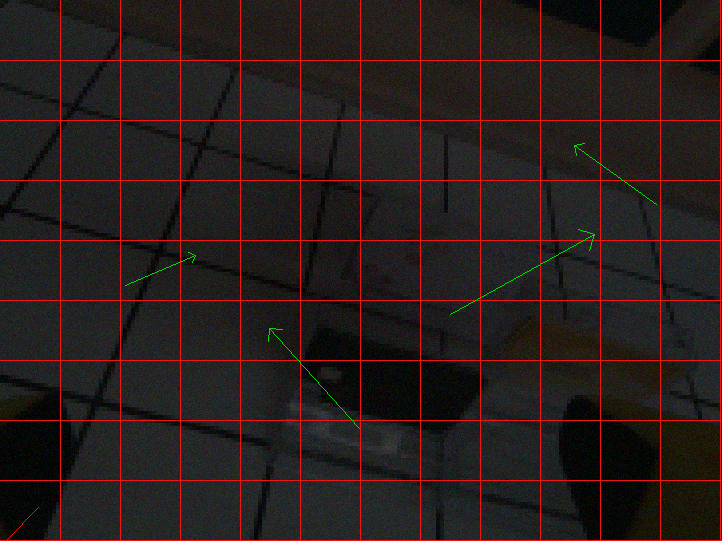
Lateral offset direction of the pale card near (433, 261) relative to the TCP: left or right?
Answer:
Right, I think.
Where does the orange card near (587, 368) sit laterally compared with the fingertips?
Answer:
Just about 145 millimeters right.
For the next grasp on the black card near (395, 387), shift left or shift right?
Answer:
Confirmed: right.
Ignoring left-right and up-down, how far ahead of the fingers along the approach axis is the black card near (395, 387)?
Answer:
About 129 millimeters, forward only.
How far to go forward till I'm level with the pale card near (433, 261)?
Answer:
I'd say 153 millimeters.
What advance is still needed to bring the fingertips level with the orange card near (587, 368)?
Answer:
Something like 139 millimeters.
